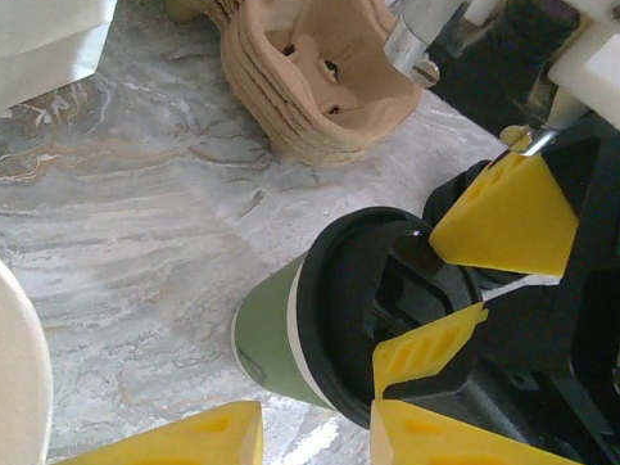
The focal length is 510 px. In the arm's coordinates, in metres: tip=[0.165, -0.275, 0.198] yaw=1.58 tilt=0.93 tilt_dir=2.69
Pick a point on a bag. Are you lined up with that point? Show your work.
Bag: at (1, 12)
Spot straight below the gripper: (125, 424)
Gap right in the picture: about -0.079 m
Gap up in the picture: about 0.143 m
Picture right, in the arm's axes = (cos(yaw), sin(yaw)) = (cos(1.58), sin(1.58)) = (-0.009, 1.000)
Picture up, in the arm's axes = (-sin(yaw), cos(yaw)) = (-1.000, -0.009)
Move = gap right * picture right + gap up * picture up = -0.079 * (-0.009, 1.000) + 0.143 * (-1.000, -0.009) = (-0.142, -0.080) m
New position = tip + move = (0.165, -0.275) + (-0.142, -0.080) = (0.023, -0.355) m
Length of the move = sqrt((-0.142)^2 + (-0.080)^2) = 0.163 m
Lined up (within 0.02 m)? 0.163 >= 0.02, so no
